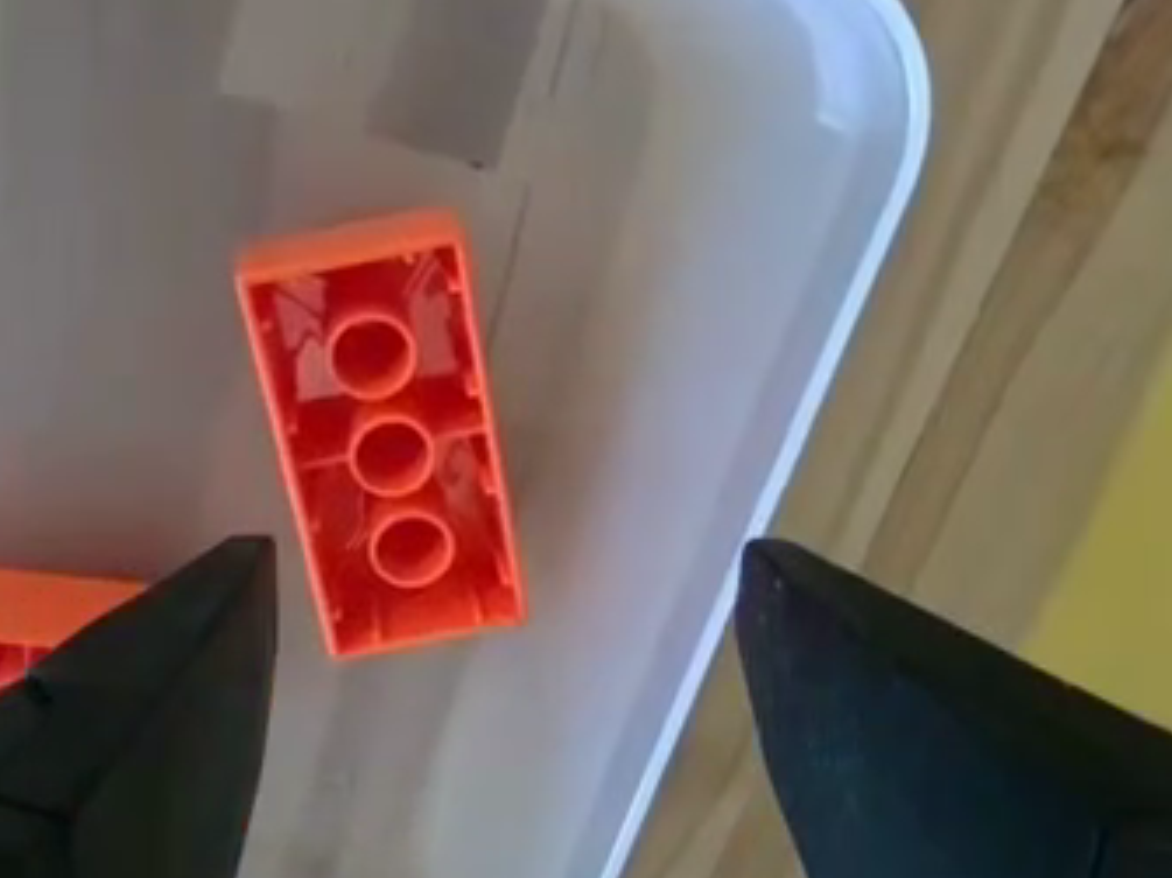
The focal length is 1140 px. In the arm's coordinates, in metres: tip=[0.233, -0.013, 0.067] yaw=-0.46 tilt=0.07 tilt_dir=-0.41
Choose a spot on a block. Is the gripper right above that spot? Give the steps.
Block: pixel (351, 288)
Where the gripper would land: (466, 396)
Gap right in the picture ~ -0.016 m
Gap up in the picture ~ 0.015 m
Picture right, in the arm's axes = (cos(yaw), sin(yaw)) = (cos(-0.46), sin(-0.46)) = (0.896, -0.444)
Picture up, in the arm's axes = (-sin(yaw), cos(yaw)) = (0.444, 0.896)
Move = gap right * picture right + gap up * picture up = -0.016 * (0.896, -0.444) + 0.015 * (0.444, 0.896) = (-0.008, 0.021) m
Goal = tip + move = (0.233, -0.013) + (-0.008, 0.021) = (0.225, 0.008) m
Length of the move = sqrt((-0.008)**2 + 0.021**2) = 0.022 m
Lined up (within 0.02 m)? 0.022 >= 0.02, so no
